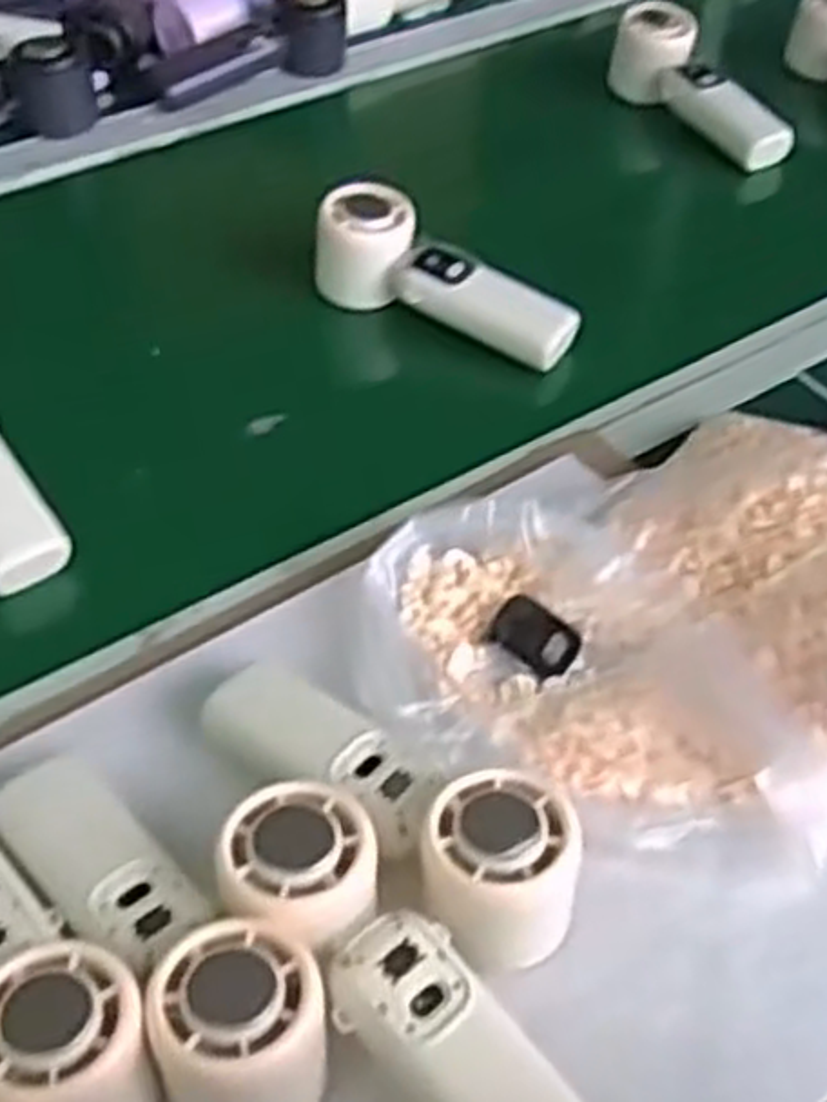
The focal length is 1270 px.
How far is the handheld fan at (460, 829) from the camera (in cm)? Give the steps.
Opposite edges: (242, 668), (564, 939)
Actual size ≈ 16.3 cm
Size in the image = √((564 - 242)² + (939 - 668)²) = 421 px
Distance from the camera = focal length · actual size / size in the image = 1270 · 16.3 / 421 = 49.2 cm
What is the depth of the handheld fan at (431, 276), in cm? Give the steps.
Opposite edges: (315, 232), (581, 318)
Actual size ≈ 16.5 cm
Size in the image = √((581 - 315)² + (318 - 232)²) = 280 px
Distance from the camera = focal length · actual size / size in the image = 1270 · 16.5 / 280 = 74.8 cm
